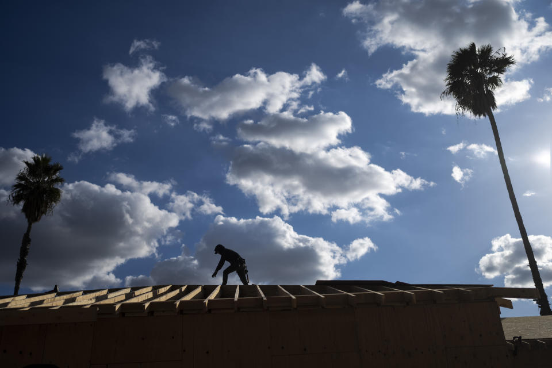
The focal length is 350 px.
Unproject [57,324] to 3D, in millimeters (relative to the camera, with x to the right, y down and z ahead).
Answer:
(-4437, 2859, 7156)

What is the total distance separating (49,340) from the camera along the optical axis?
7.06m

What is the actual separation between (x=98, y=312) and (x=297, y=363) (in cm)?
420

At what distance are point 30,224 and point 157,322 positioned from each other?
23789mm

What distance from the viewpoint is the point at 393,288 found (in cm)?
1013

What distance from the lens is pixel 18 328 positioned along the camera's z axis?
707 centimetres

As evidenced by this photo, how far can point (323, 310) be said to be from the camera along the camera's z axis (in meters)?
7.91

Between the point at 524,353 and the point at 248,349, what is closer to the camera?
the point at 248,349

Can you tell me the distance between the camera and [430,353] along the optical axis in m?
7.80

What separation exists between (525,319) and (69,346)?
16033 millimetres

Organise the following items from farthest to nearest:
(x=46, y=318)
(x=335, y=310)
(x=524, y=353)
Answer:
(x=524, y=353), (x=335, y=310), (x=46, y=318)

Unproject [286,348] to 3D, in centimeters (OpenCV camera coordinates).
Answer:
(23, 351, 754)

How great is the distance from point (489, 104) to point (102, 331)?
26.6 meters

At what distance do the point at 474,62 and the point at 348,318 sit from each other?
24.1m

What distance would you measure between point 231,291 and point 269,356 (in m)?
3.22

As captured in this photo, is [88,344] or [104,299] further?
[104,299]

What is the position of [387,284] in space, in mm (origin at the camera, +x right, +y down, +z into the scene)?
(3577, 3228, 11258)

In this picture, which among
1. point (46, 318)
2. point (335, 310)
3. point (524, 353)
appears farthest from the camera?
point (524, 353)

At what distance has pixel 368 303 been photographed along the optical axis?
801cm

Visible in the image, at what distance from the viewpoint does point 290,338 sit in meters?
7.61

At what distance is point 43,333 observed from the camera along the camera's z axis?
279 inches

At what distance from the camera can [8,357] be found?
6926 millimetres

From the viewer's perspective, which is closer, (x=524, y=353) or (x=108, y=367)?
(x=108, y=367)
